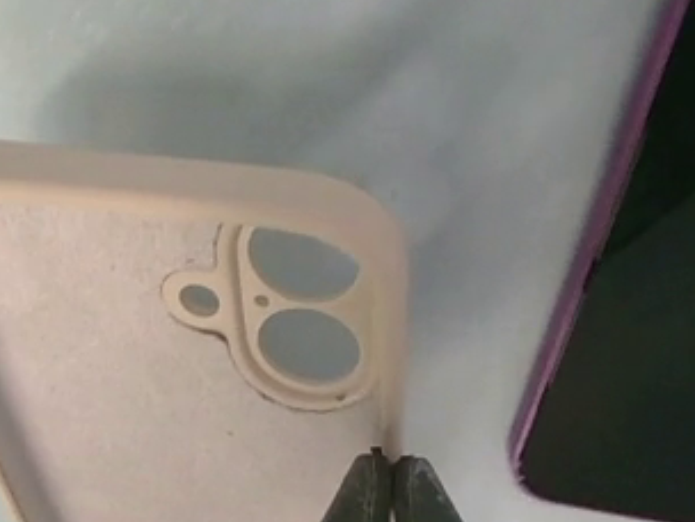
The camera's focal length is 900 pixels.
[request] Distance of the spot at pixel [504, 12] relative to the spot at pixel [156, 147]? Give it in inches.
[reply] 2.7 inches
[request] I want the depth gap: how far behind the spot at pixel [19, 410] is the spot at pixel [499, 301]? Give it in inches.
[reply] 1.0 inches
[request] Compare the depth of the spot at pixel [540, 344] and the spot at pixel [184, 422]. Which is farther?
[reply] the spot at pixel [540, 344]
